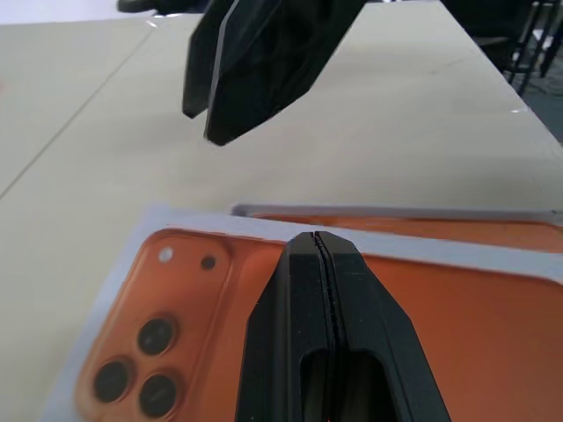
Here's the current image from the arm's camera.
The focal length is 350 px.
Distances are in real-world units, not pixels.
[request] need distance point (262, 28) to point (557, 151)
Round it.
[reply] Around 10 in
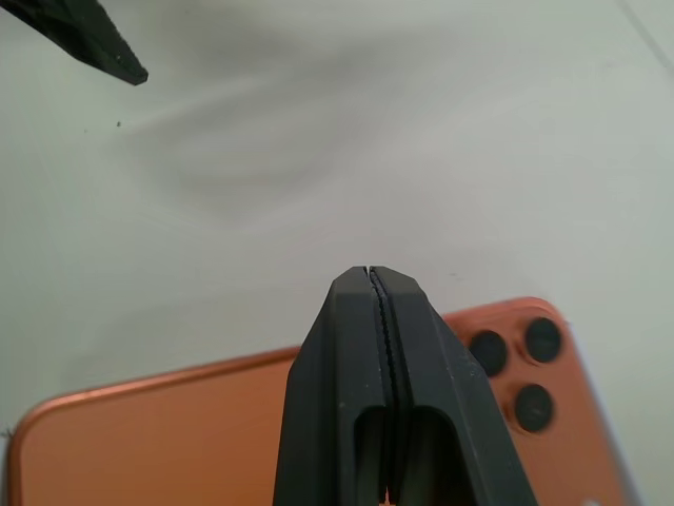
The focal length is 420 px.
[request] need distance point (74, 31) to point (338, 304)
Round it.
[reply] Around 4 in
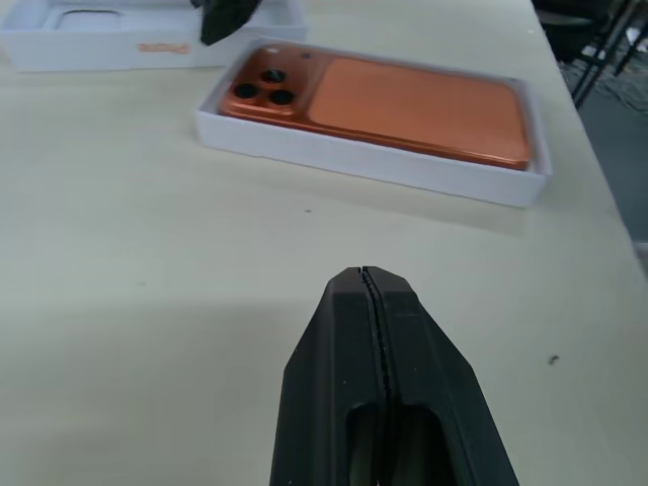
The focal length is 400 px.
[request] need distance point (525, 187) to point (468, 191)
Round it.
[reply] Around 1 in
